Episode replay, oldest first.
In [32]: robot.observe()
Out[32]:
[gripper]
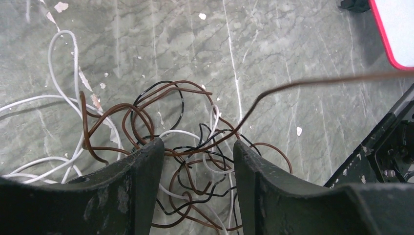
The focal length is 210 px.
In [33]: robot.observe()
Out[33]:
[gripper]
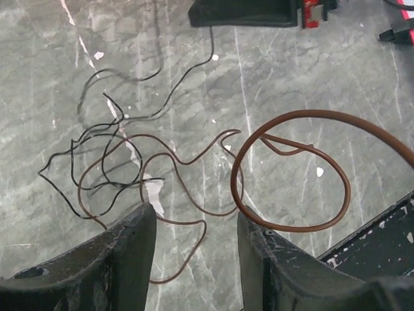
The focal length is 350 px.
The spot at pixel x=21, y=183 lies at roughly 26.1 cm from the camera.
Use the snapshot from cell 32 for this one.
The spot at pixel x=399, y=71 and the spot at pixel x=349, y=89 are 17.7 cm apart.
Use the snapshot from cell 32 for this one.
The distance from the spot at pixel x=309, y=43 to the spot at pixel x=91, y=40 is 24.8 cm.
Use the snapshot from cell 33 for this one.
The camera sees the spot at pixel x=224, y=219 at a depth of 31.1 cm.
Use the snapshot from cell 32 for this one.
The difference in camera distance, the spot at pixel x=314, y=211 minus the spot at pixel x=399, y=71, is -33.5 cm.
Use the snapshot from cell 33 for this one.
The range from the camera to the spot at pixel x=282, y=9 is 22.9 cm.
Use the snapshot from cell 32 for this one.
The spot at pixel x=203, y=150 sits 18.1 cm from the camera.
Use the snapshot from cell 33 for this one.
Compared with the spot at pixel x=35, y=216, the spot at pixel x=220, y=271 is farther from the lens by 3.9 cm.
